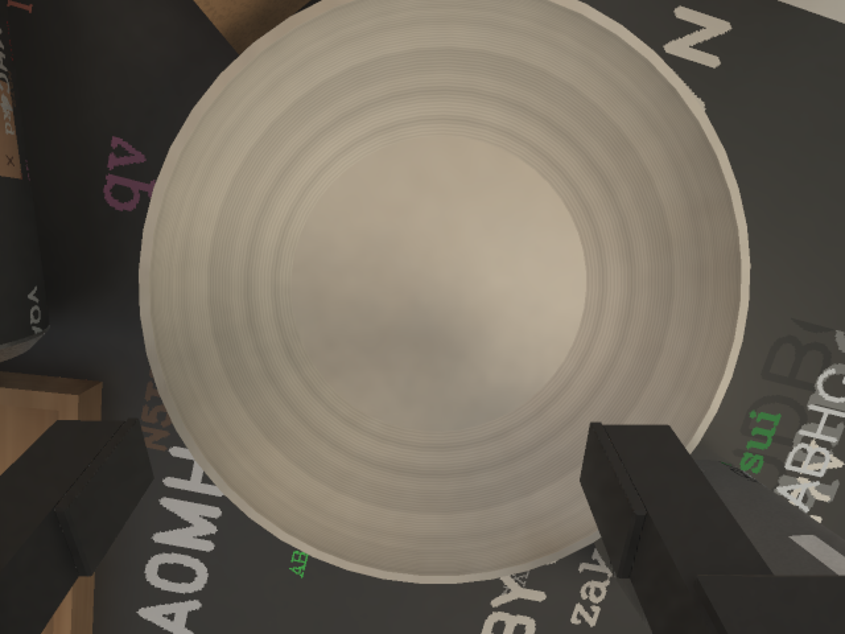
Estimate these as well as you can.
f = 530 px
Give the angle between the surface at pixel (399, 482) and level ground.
44 degrees
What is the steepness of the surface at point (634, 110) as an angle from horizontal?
59 degrees
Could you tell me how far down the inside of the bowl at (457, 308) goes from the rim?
3.4 cm
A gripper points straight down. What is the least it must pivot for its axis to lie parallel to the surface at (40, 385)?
1 degree
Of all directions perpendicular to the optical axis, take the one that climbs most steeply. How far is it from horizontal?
11 degrees
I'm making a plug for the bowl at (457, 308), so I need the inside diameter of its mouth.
14.5 cm
